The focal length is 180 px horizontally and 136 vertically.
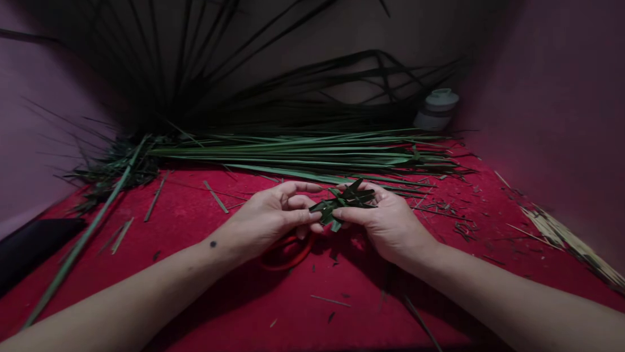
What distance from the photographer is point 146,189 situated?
1.188 feet

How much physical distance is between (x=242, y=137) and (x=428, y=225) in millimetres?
427

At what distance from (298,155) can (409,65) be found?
0.38 m

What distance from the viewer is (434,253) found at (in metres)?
0.14

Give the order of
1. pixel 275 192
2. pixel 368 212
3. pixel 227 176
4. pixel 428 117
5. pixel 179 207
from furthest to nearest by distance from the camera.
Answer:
pixel 428 117
pixel 227 176
pixel 179 207
pixel 275 192
pixel 368 212

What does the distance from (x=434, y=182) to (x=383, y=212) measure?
20.3cm

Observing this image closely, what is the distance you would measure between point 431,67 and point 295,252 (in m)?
0.57

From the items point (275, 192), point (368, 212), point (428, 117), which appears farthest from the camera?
point (428, 117)

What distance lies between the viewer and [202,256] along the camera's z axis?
0.531 ft

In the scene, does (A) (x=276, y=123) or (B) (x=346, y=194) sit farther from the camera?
(A) (x=276, y=123)

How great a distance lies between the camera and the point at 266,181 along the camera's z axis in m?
0.35

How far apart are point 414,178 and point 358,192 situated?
6.83 inches

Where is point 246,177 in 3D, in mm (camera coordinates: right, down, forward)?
(-125, 5, 363)

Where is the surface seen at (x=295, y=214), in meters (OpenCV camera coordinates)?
(-0.018, 0.056, 0.199)

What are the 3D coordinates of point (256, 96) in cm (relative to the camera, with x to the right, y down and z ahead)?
(-12.6, -24.2, 43.4)

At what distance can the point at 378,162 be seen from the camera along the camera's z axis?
0.33m

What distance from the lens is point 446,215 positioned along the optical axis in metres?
0.25

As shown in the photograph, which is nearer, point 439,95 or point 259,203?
point 259,203

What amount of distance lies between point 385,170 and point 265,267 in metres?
0.27

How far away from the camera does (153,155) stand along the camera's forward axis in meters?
0.41

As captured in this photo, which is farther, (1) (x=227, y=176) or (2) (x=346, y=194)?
(1) (x=227, y=176)

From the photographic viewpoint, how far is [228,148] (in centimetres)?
40.5

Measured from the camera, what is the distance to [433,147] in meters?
0.37
